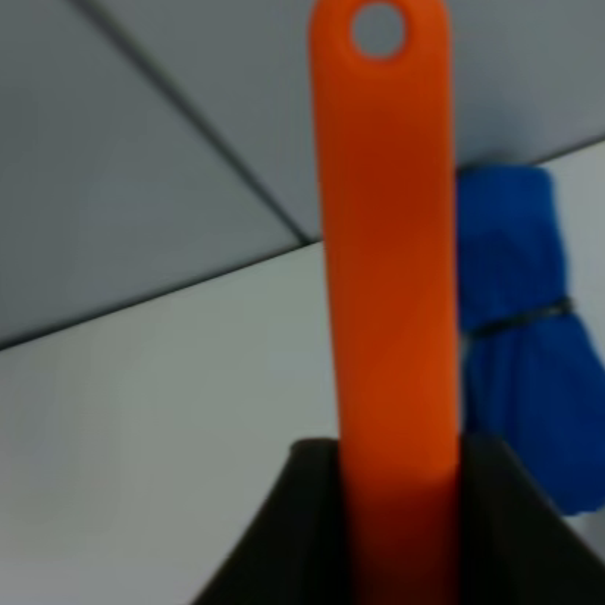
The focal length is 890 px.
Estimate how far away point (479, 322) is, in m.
0.380
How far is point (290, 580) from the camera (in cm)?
8.3
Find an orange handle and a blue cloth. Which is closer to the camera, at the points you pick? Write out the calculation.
Orange handle: at (382, 109), depth ~ 8.6 cm
Blue cloth: at (542, 391), depth ~ 36.3 cm
Comparison: 8.6 < 36.3
Closer to the camera: orange handle
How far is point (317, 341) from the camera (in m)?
0.432
